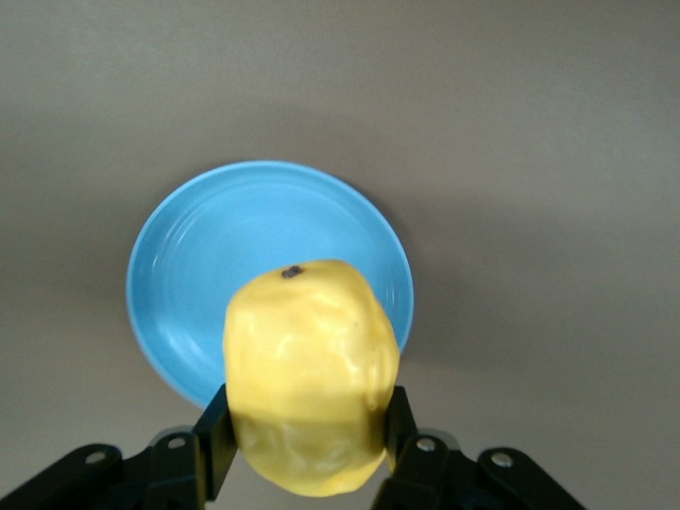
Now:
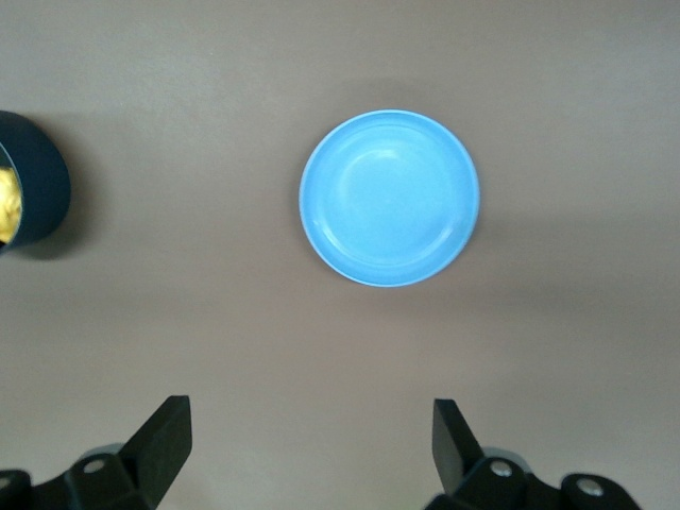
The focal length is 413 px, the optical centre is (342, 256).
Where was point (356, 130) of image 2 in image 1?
[239, 182]
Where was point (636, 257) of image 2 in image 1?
[608, 429]
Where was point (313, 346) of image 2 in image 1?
hidden
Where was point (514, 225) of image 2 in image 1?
[457, 363]
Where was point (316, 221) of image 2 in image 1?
[155, 309]
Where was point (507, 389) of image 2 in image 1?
out of view
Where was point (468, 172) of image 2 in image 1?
[404, 283]
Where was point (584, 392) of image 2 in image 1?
out of view
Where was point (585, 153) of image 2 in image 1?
[576, 284]
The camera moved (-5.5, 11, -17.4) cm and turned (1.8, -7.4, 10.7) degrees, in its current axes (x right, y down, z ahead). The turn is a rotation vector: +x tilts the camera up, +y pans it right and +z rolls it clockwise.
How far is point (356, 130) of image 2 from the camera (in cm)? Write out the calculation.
In image 1: (239, 182)
Lens distortion: small
With the camera's turn undone = (239, 182) rotated by (-1.8, 7.4, -10.7) degrees = (284, 212)
Disparity in y = 212 - 130 = 82 px
Pixels from centre = 212 - 256 = -44 px
Depth = (focal length · move down - pixels from centre · move ahead) / disparity = (413 · 11 - (-44) · (-17.4)) / 82 = (4543 - 765.6) / 82 = 3777.4 / 82 = 46.1 cm
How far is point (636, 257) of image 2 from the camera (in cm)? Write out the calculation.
In image 1: (608, 429)
Lens distortion: small
With the camera's turn undone = (608, 429) rotated by (-1.8, 7.4, -10.7) degrees = (728, 399)
Disparity in y = 399 - 257 = 142 px
Pixels from centre = 399 - 256 = 143 px
Depth = (focal length · move down - pixels from centre · move ahead) / disparity = (413 · 11 - 143 · (-17.4)) / 142 = (4543 - (-2488.2)) / 142 = 7031.2 / 142 = 49.5 cm
